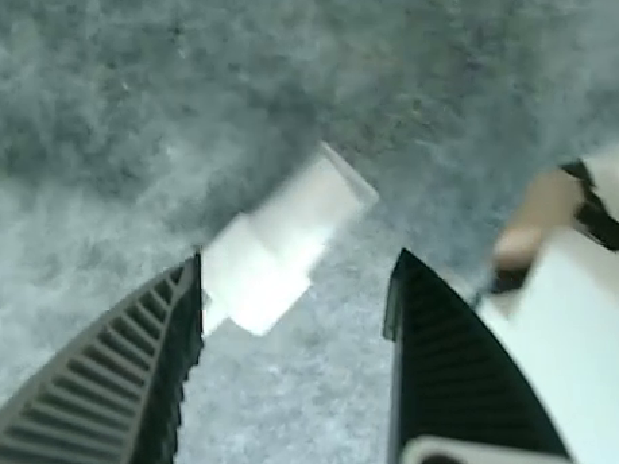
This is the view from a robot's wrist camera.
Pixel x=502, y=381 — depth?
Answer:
96 mm
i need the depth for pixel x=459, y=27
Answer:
142 mm
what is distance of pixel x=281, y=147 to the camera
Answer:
142 mm
